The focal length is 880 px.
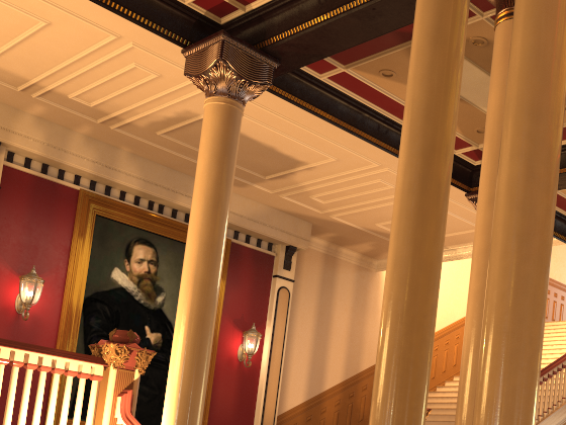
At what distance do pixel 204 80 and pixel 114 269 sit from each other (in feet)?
16.8

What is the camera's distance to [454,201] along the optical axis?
13161 mm

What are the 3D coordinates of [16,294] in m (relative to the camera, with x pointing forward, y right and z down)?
(12.32, -3.46, 1.13)

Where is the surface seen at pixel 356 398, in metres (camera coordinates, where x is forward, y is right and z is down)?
(16.11, 1.34, 3.38)

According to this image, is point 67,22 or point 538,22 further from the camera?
point 67,22

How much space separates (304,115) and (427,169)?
568 centimetres

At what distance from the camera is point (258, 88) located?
29.3 ft

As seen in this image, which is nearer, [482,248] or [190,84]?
[482,248]

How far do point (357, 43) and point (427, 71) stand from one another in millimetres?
2707

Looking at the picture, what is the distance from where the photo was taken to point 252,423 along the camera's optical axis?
1428cm

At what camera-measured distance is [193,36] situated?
9.14 meters

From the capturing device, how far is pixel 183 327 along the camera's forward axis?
8129mm

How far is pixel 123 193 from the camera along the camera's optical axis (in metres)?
13.6

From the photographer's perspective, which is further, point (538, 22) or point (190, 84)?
point (190, 84)

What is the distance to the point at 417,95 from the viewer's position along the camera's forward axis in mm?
5781

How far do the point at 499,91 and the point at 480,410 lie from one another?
2633 mm

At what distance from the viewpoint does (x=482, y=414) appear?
459 cm

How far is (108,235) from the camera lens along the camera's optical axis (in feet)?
43.6

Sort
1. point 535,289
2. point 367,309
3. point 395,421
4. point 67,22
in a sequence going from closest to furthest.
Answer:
1. point 535,289
2. point 395,421
3. point 67,22
4. point 367,309

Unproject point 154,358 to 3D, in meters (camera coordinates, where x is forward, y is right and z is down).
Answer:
(13.37, -1.90, 2.16)

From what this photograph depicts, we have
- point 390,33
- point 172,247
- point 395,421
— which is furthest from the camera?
point 172,247

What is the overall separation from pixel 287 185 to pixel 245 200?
106 centimetres

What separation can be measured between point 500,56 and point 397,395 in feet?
8.76
